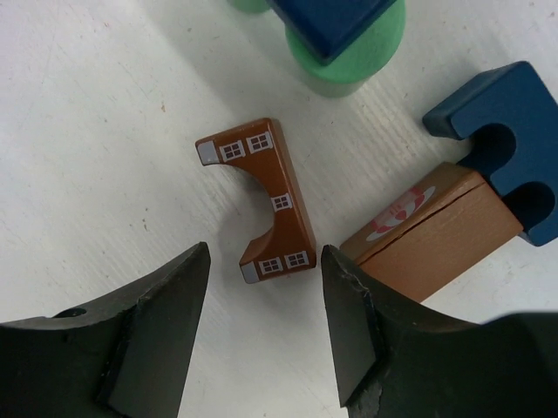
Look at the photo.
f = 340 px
If my eyes are on the flat-lying brown arch at (291,219) and I'm where the camera is, should I glance right or left to spot the brown brick at (426,239)? Right
If a sheet slid horizontally across the camera's lens and covered the flat-lying brown arch at (291,219) before the brown brick at (426,239), which side did it come in from, left or right? Left
